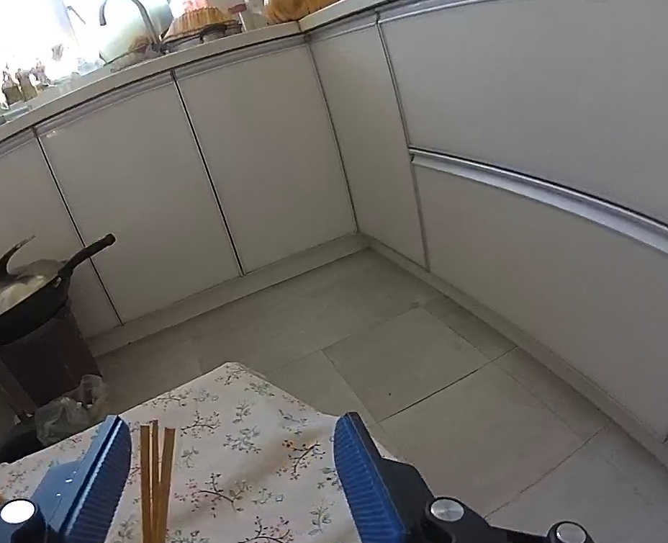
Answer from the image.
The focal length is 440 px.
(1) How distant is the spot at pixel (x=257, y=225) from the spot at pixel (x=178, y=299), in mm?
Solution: 333mm
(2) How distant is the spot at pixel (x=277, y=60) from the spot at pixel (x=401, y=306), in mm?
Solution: 769mm
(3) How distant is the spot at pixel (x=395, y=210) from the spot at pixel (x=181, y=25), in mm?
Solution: 884mm
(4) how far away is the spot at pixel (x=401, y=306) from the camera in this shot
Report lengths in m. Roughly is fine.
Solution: Around 1.20m.
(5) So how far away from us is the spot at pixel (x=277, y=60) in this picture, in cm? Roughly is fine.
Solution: Approximately 117cm.
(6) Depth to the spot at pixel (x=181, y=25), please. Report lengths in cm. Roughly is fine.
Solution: 121cm or so.
